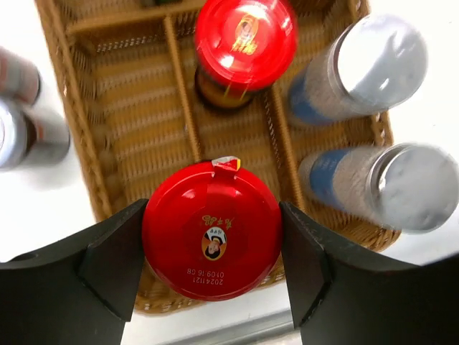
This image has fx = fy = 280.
width check, the red-lidded jar seen at column 212, row 229 vs 3 cm: is it wider
[a] Yes
[b] No
Answer: a
Which has more distance from the camera: the wicker tray or the red-lidded jar seen at column 212, row 229?
[a] the red-lidded jar
[b] the wicker tray
Answer: b
Say the depth of the grey-lidded jar seen at column 402, row 186.
[a] 18 cm
[b] 2 cm
[c] 5 cm
[d] 9 cm
Answer: a
